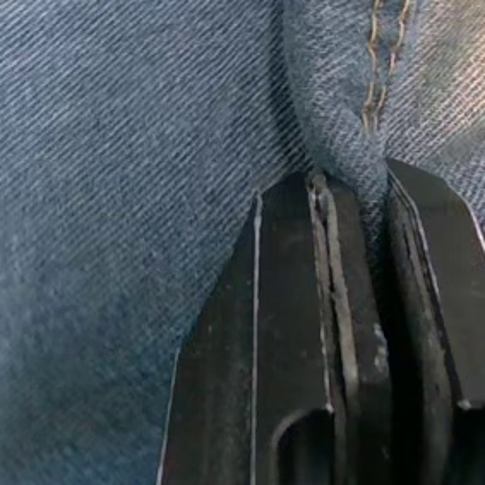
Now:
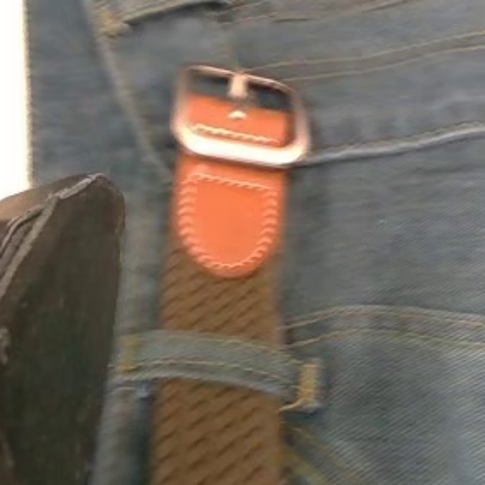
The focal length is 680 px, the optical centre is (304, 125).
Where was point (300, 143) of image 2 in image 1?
out of view
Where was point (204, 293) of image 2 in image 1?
out of view
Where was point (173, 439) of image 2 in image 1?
out of view
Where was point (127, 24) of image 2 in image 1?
out of view
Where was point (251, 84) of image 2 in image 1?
out of view
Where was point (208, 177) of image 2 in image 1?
out of view
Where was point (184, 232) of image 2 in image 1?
out of view
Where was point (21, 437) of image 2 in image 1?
on the gripper
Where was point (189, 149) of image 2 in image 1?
out of view
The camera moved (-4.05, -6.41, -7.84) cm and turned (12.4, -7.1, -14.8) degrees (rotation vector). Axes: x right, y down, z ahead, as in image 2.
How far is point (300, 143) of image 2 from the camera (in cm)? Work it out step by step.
In image 1: out of view, so can't triangulate
Depth ≈ 20.2 cm
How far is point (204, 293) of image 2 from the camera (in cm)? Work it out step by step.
In image 1: out of view, so can't triangulate
Depth ≈ 17.5 cm
